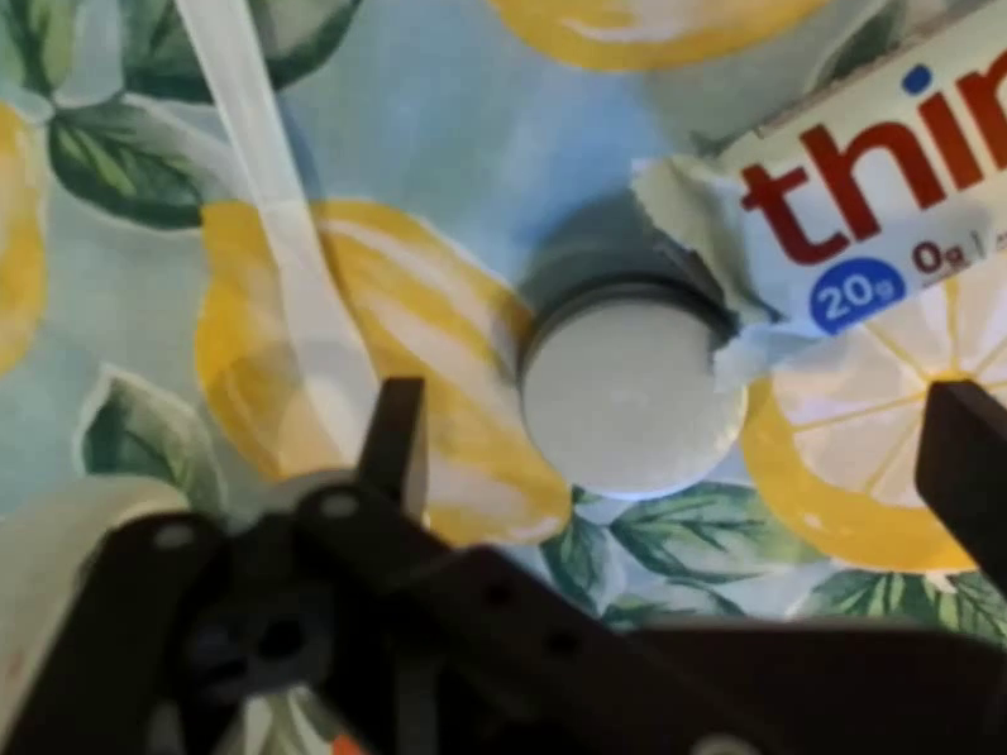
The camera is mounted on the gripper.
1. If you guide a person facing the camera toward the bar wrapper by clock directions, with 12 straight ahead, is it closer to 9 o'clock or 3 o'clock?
9 o'clock.
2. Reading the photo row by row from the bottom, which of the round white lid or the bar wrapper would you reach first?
The round white lid.
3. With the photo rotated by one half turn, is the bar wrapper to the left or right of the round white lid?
Left.
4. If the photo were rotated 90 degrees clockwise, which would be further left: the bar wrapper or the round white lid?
The round white lid.
